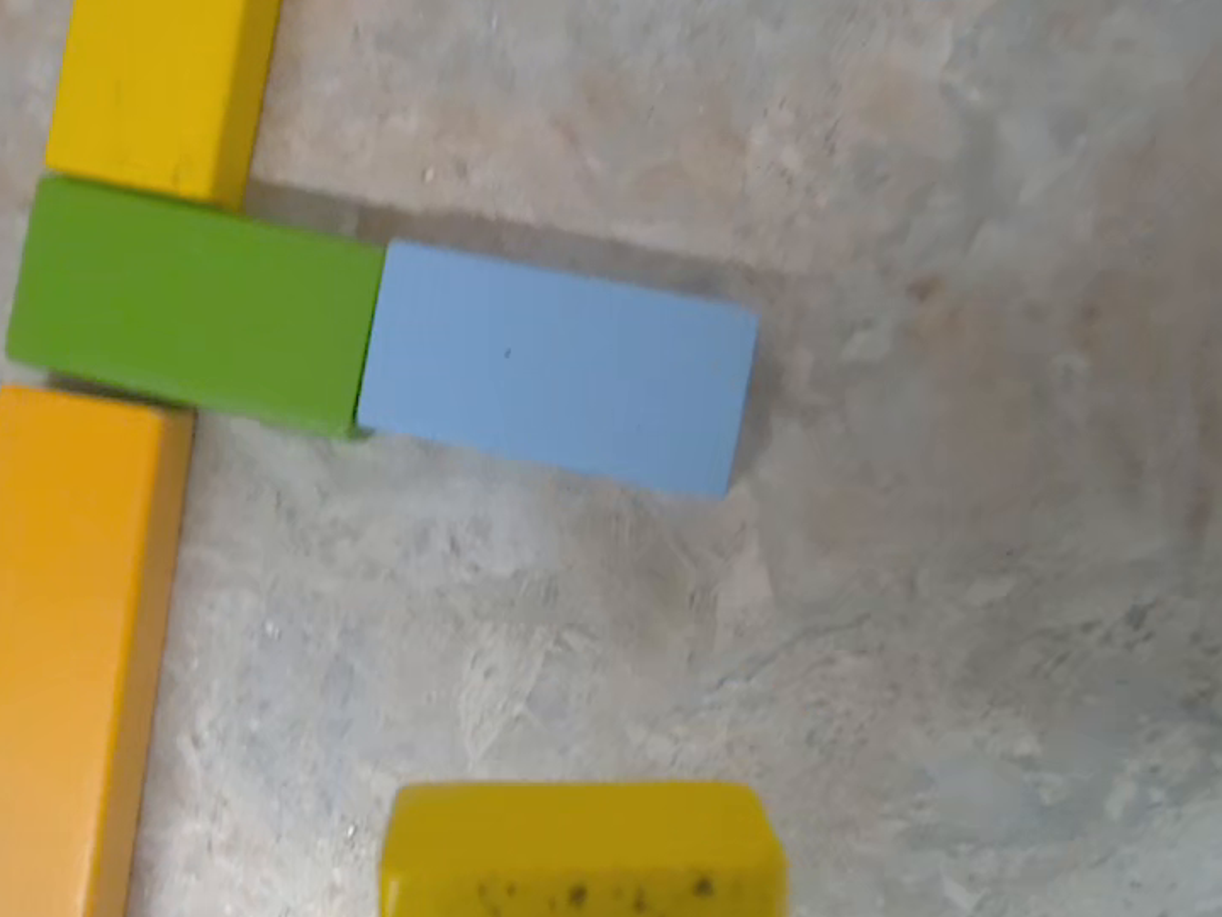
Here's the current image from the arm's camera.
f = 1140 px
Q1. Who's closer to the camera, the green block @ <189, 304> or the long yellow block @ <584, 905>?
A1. the long yellow block

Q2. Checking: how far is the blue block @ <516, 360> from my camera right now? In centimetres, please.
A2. ~18.4 cm

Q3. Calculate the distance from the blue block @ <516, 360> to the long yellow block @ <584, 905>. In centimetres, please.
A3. ~11.2 cm

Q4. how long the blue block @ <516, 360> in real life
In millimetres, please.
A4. ~61 mm

